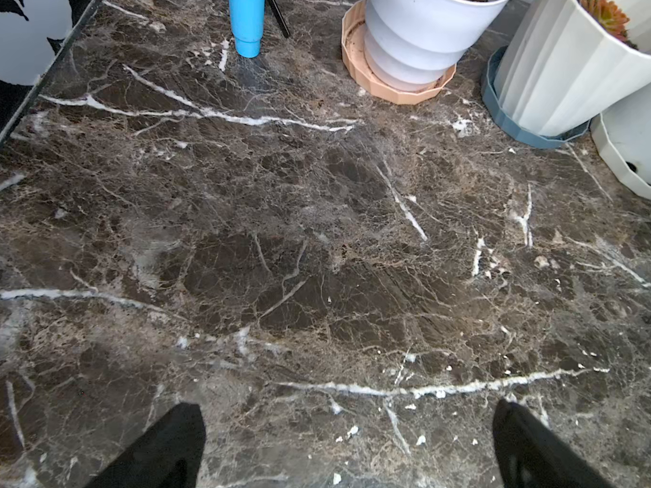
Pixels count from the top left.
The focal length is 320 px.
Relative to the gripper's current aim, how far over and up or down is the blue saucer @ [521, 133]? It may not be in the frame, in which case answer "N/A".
Right: 0.196 m, then up: 0.021 m
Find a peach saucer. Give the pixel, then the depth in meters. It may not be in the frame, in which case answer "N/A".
[391, 94], 0.341 m
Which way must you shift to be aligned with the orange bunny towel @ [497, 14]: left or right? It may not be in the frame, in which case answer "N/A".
N/A
